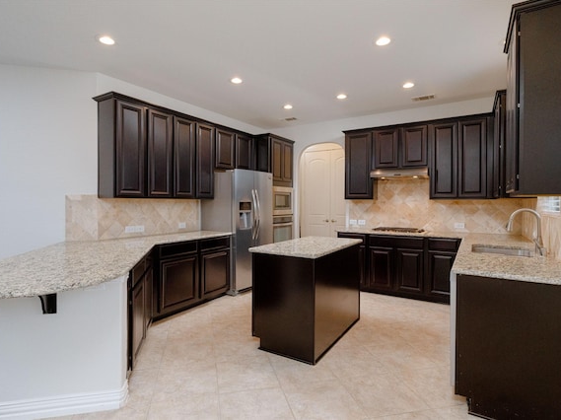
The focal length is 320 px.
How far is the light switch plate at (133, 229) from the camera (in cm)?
387.9
